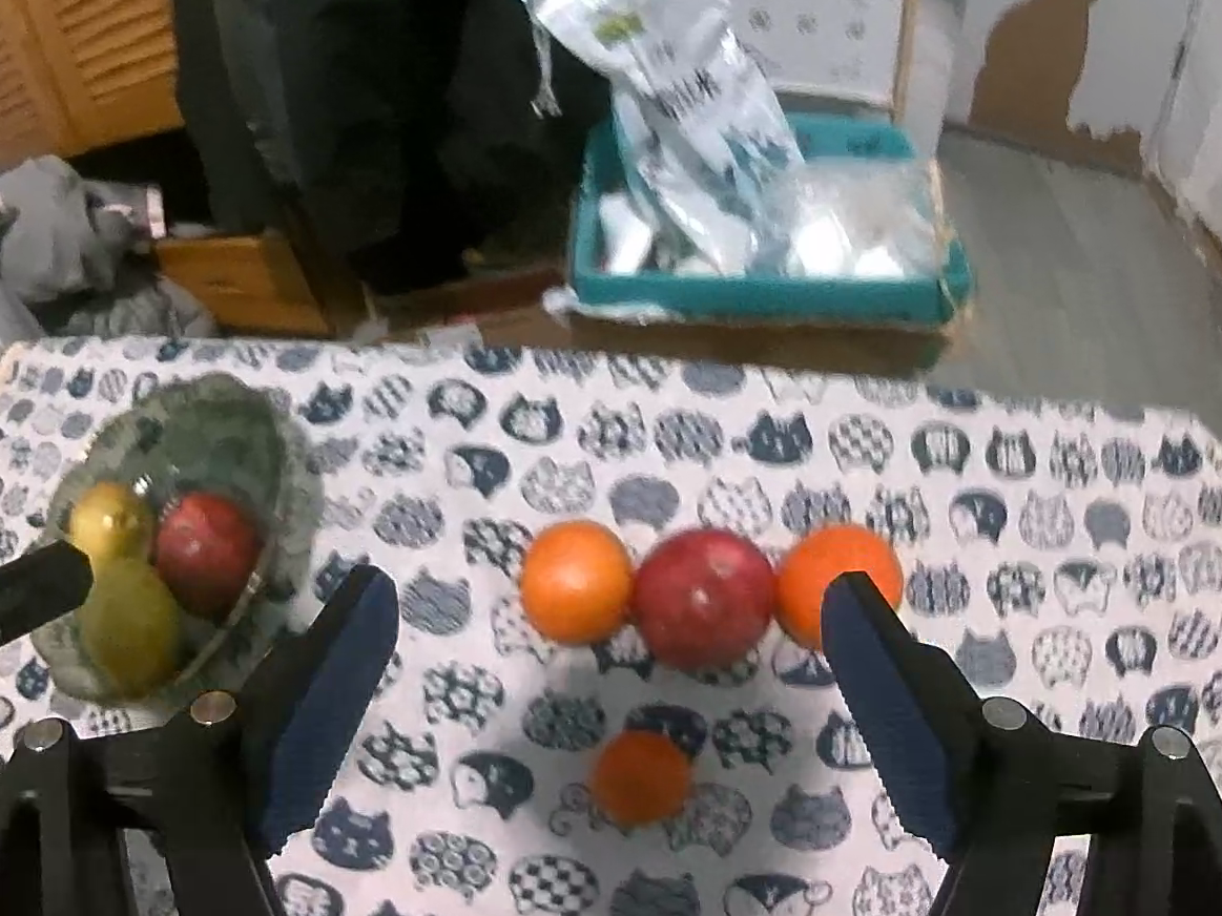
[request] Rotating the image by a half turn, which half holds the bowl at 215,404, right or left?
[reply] right
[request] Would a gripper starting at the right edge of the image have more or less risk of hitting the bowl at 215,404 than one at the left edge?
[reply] less
